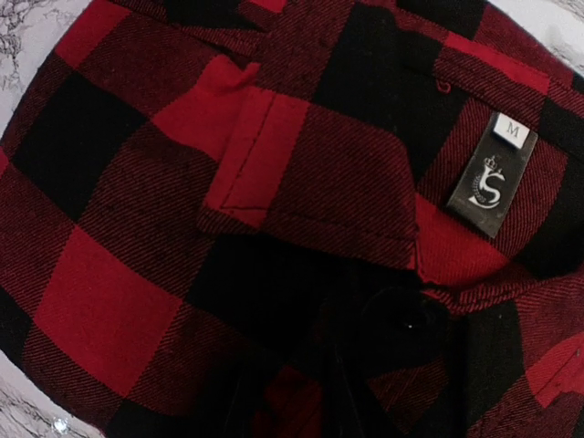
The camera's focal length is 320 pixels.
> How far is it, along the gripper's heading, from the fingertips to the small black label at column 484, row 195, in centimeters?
Approx. 0.8 cm.
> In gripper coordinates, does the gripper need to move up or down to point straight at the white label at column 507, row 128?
It's up in the gripper's frame.
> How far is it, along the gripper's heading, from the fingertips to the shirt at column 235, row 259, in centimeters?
Approx. 0.9 cm.
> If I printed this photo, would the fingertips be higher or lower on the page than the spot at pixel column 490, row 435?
The fingertips are higher in the photo.
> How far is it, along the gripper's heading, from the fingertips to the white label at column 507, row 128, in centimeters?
Approx. 1.7 cm.
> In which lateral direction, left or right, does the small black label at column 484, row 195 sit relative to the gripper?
The small black label at column 484, row 195? right.
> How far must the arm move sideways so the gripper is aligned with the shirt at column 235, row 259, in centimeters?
For the shirt at column 235, row 259: 1.4 cm left.
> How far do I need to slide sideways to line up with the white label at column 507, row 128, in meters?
Close to 0.065 m right.
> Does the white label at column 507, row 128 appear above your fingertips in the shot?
Yes.
